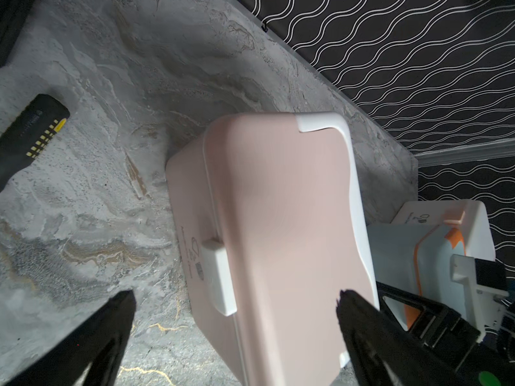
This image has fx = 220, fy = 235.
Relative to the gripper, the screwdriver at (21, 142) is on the left.
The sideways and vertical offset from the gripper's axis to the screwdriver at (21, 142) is 182 mm left and 34 mm up.
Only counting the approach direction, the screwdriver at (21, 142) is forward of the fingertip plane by 113 mm.
